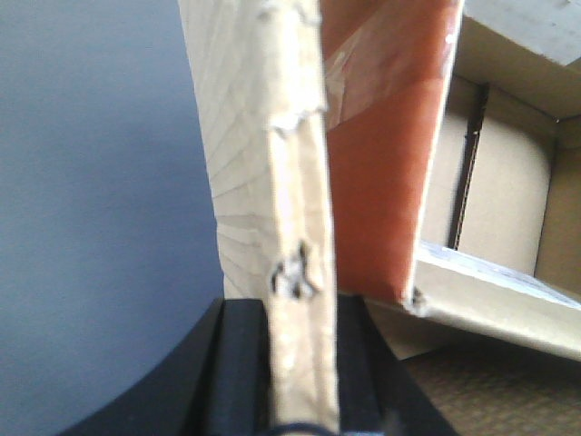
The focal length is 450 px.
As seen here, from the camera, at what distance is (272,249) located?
0.275 ft

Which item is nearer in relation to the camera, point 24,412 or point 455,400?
point 455,400

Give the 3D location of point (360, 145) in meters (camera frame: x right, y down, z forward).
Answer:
(0.025, -0.017, 0.140)

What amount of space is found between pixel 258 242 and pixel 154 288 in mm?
382

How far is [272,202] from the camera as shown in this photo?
80 millimetres

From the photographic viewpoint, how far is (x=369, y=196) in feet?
0.414

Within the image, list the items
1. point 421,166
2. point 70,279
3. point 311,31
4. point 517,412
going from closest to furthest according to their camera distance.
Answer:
1. point 311,31
2. point 421,166
3. point 517,412
4. point 70,279

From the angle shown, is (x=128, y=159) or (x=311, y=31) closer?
(x=311, y=31)

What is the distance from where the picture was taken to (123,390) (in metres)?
0.416

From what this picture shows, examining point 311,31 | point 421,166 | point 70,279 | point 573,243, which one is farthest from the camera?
point 70,279

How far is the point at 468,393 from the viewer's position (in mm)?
227

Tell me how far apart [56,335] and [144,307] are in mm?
79

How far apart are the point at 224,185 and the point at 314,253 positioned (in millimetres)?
81

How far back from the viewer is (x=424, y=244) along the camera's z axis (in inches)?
10.41

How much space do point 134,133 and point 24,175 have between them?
4.73 inches

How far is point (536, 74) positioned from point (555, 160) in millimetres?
75

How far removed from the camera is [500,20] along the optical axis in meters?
0.291

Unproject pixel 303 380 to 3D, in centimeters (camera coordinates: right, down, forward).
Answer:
(0.4, 3.0, 7.5)

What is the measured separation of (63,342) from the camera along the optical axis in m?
0.409

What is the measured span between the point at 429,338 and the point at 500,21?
212mm

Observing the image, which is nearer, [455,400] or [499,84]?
[455,400]

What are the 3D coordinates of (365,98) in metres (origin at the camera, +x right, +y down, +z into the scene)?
(0.028, -0.032, 0.144)

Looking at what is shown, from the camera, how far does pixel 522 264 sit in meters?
0.340
